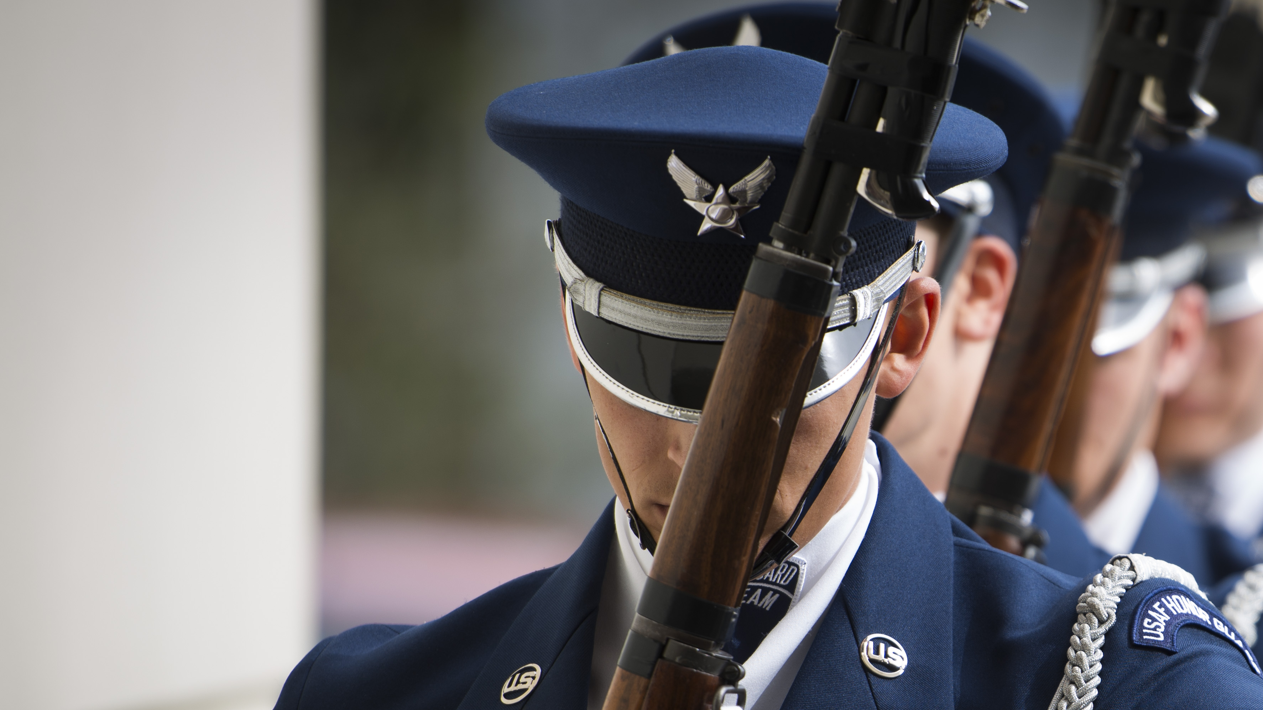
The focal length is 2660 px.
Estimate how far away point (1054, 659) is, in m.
1.506
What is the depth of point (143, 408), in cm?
178.3
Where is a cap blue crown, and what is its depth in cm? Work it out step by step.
Location: (714, 145)
Edge pixels: (493, 140), (992, 170)
Span in pixels = √((992 - 493)² + (170 - 140)²) = 500 px
Physical span ≈ 26.7 cm
Distance from the camera = focal length · physical span / span in pixels = 2660 · 26.7 / 500 = 142.0 cm
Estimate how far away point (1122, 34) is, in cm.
171.6
